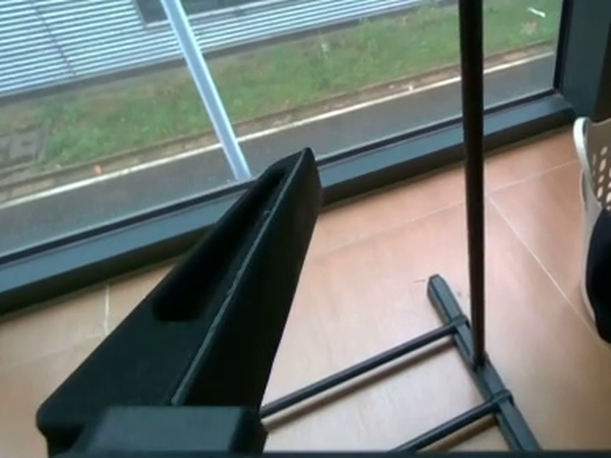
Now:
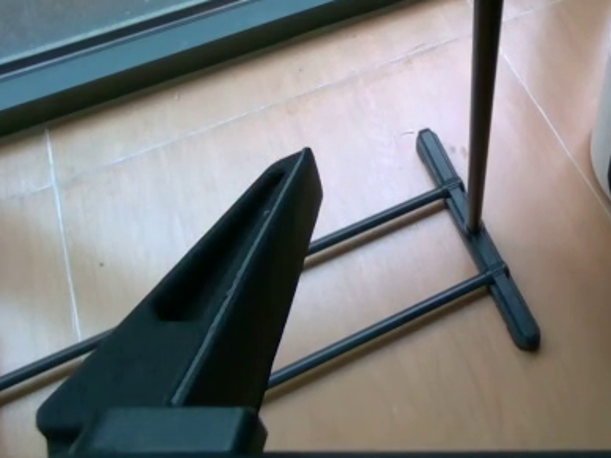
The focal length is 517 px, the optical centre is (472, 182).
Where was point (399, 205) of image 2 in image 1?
[410, 340]
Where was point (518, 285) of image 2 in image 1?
[523, 412]
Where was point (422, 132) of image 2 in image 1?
[432, 278]
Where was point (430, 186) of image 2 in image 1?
[439, 324]
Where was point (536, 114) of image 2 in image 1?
[532, 261]
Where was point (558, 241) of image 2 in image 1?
[558, 372]
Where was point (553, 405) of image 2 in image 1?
out of view
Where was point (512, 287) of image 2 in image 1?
[516, 413]
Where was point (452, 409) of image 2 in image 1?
out of view
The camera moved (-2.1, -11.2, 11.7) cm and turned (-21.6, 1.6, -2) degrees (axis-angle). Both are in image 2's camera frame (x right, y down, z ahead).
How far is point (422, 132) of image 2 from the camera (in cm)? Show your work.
Same point in image 1: (432, 278)
Lens distortion: small
Corrected for the turn = (432, 278) rotated by (21.6, -1.6, 2) degrees = (417, 79)
Disparity in y = 79 - 132 = -53 px
Pixels from centre = 79 - 182 = -103 px
Depth = (focal length × move down - pixels from centre × move ahead) / disparity = (517 × (-11.2) - (-103) × 11.7) / (-53) = (-5790.4 - (-1205.1)) / (-53) = -4585.3 / (-53) = 86.5 cm
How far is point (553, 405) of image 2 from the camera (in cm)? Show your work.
Same point in image 1: out of view, so can't triangulate
Depth by eye ≈ 71.9 cm
